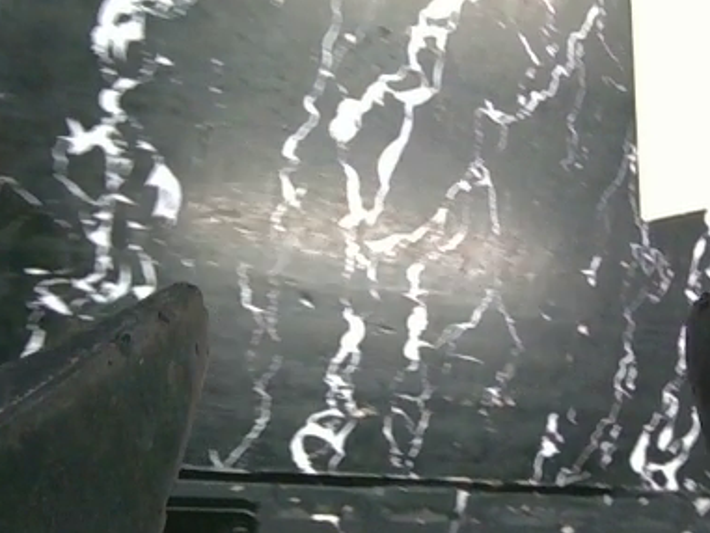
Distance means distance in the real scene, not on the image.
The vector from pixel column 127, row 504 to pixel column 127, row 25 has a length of 272 mm.
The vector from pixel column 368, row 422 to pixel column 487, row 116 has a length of 171 mm.
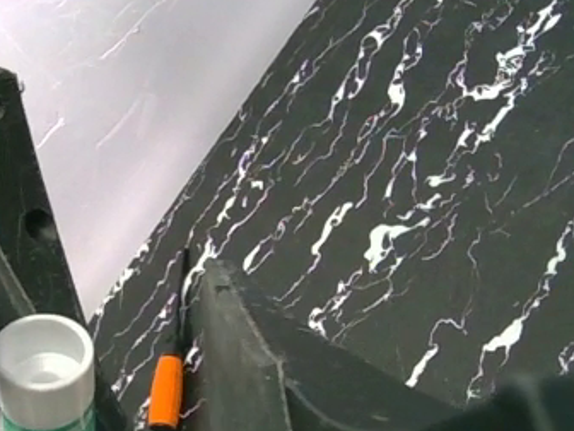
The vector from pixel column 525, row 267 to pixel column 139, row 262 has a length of 396 mm.
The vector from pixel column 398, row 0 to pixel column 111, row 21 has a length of 273 mm.
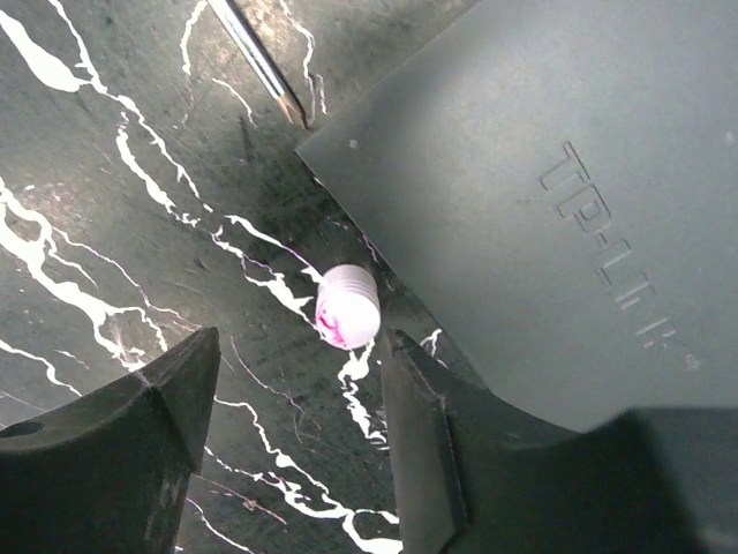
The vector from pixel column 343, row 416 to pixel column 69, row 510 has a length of 144 mm.
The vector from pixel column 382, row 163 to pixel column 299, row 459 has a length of 135 mm.
